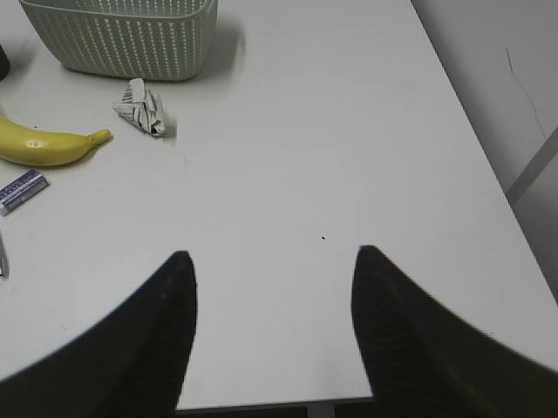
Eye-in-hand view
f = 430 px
<question>Please report the distance between the lens and the point at (540,101). Measure in m.</question>
<answer>0.445 m.</answer>
<question>Let me know the depth of the point at (187,275). Measure in m.</question>
<answer>0.106 m.</answer>
<question>how far away is the point at (153,304) from the point at (540,101)
Measure in m.</question>
<answer>0.476 m.</answer>
